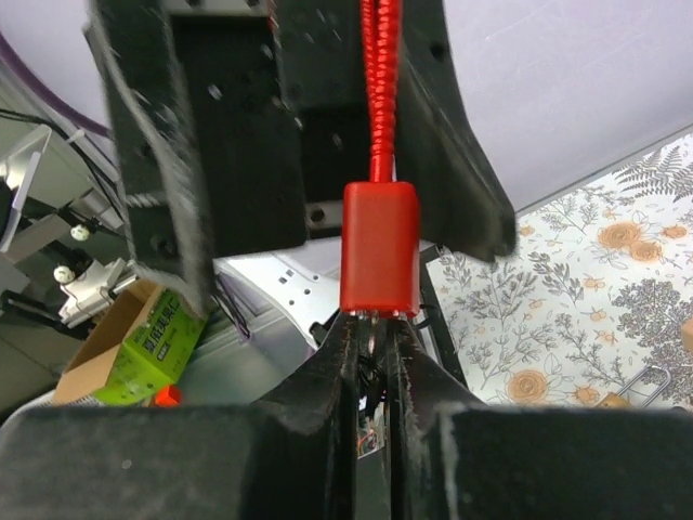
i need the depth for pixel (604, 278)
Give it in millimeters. approx. 488 millimeters
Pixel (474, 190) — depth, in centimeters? approx. 12.4 centimeters
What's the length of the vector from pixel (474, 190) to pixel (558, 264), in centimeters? approx. 46.8 centimeters
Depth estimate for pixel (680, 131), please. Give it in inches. approx. 24.2 inches
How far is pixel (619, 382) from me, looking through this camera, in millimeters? approx. 399 millimeters
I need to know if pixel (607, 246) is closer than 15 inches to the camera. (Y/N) N
